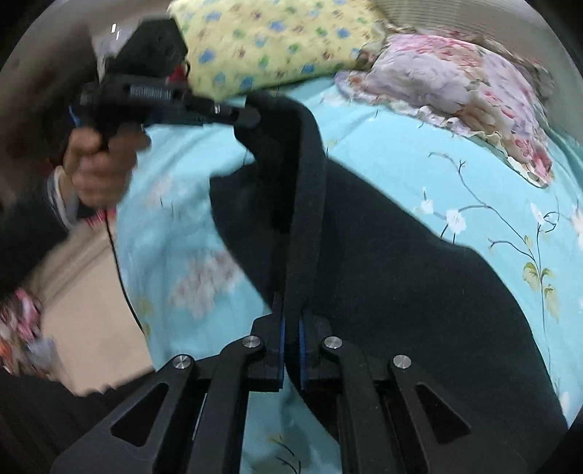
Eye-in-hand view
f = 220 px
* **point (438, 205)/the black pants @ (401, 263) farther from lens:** Point (438, 205).
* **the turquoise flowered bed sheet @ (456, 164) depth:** 22.2 centimetres.
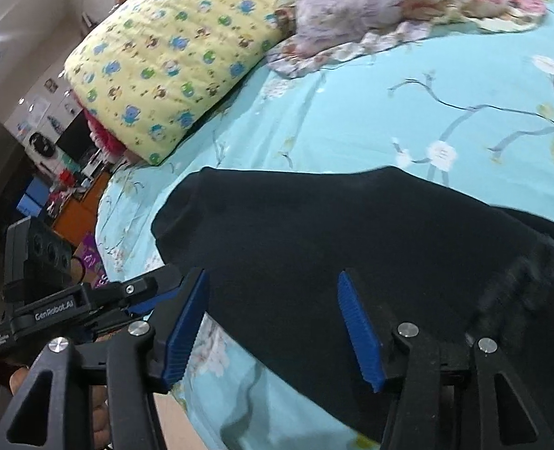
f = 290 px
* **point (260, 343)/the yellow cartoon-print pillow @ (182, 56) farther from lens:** The yellow cartoon-print pillow @ (182, 56).
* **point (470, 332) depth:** 11.9 centimetres.
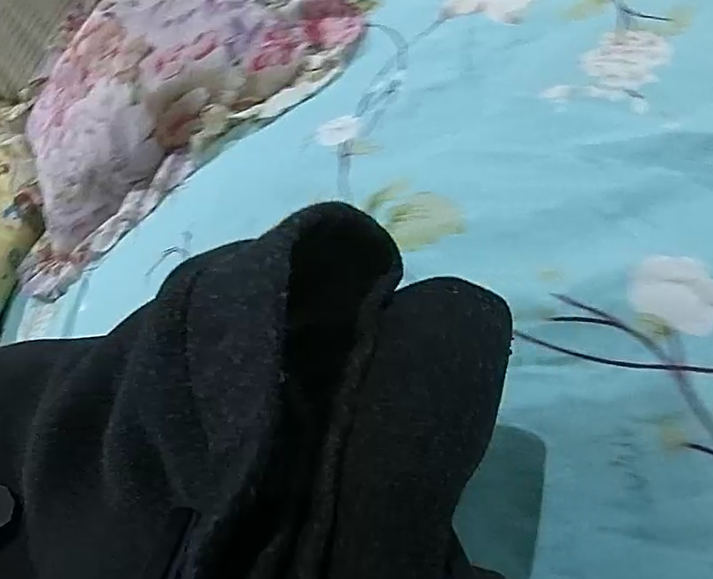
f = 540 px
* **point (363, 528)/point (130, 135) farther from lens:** Point (130, 135).
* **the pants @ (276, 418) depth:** 8.9 centimetres.
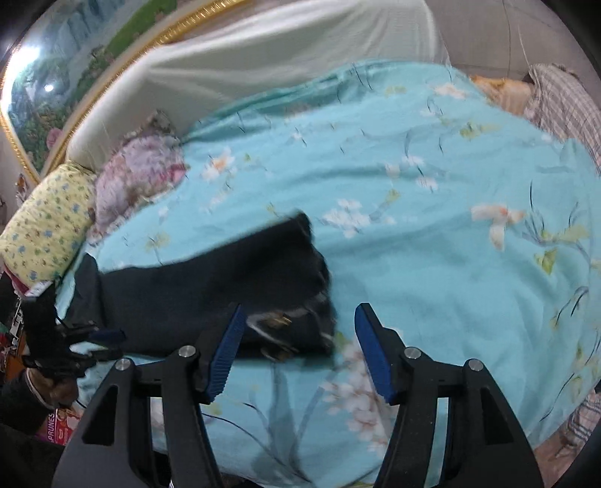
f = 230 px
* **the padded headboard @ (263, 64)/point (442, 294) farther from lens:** The padded headboard @ (263, 64).
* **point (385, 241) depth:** 18.6 centimetres.
